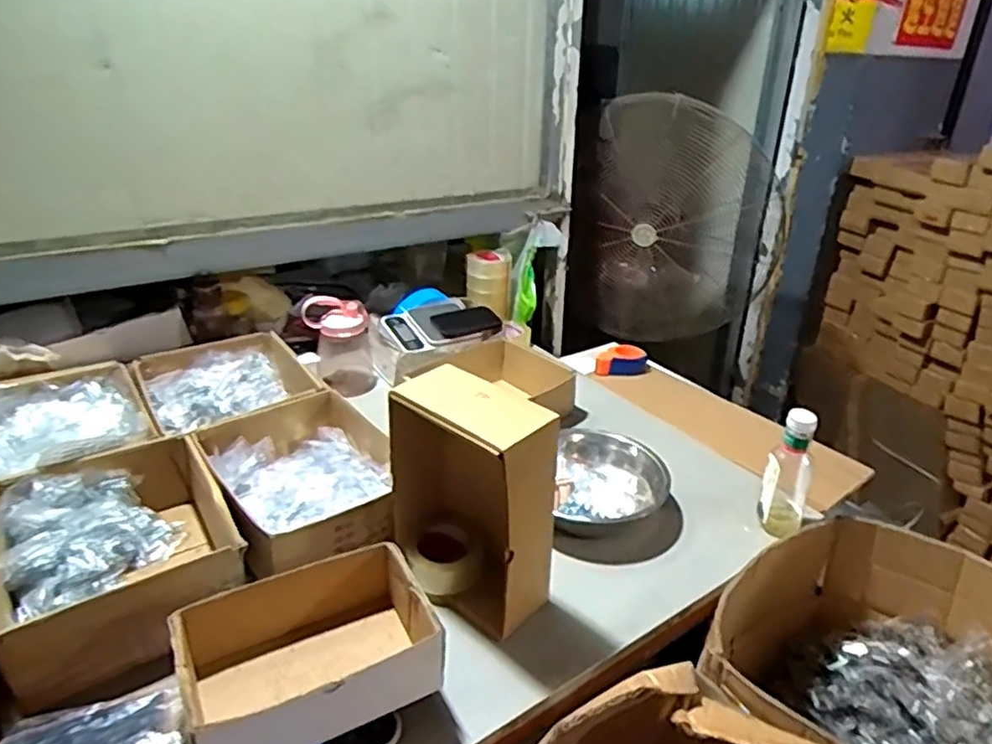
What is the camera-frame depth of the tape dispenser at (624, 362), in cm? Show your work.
Edge pixels: (595, 360), (648, 359)
Real span across the line of sight ≈ 14.2 cm
Span in the image = √((648 - 595)² + (360 - 359)²) = 53 px
Focal length ≈ 660 px
Distance from the camera = focal length × real span / span in the image = 660 × 14.2 / 53 = 176.8 cm
